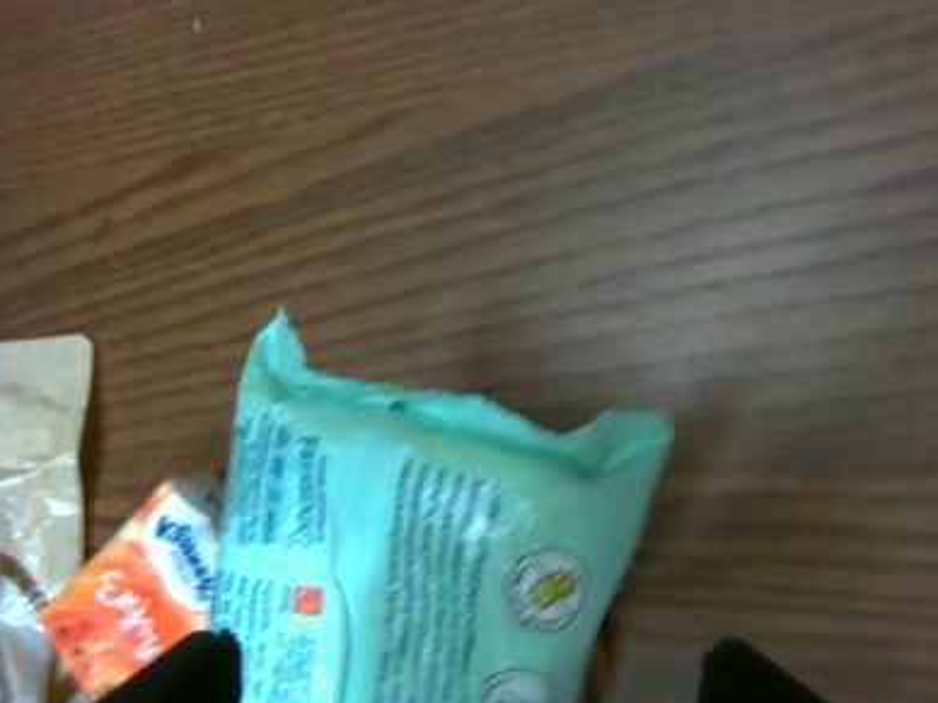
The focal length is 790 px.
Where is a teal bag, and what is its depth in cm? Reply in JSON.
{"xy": [436, 523], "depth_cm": 12.3}
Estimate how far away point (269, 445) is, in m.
0.137
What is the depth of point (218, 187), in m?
0.268
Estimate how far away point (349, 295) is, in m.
0.253
